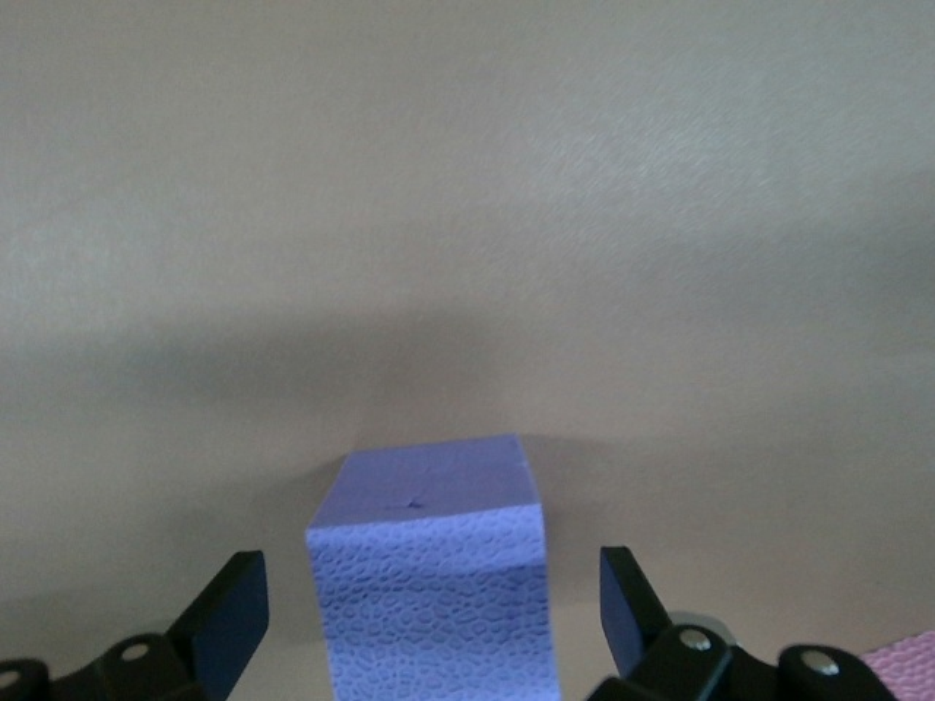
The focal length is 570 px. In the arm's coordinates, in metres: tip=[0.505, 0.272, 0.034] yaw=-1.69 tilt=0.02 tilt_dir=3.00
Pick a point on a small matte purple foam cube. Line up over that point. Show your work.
Small matte purple foam cube: pixel (427, 539)
Going straight down, the gripper lands at: (433, 558)
Offset right in the picture ≈ -0.001 m
Offset up in the picture ≈ 0.016 m
Picture right, in the arm's axes = (cos(yaw), sin(yaw)) = (cos(-1.69), sin(-1.69)) = (-0.119, -0.993)
Picture up, in the arm's axes = (-sin(yaw), cos(yaw)) = (0.993, -0.119)
Move = offset right × picture right + offset up × picture up = -0.001 × (-0.119, -0.993) + 0.016 × (0.993, -0.119) = (0.016, -0.001) m
New position = tip + move = (0.505, 0.272) + (0.016, -0.001) = (0.521, 0.271) m
Length of the move = √(0.016² + (-0.001)²) = 0.016 m
Already lined up (within 0.02 m)? 0.016 < 0.02, so yes
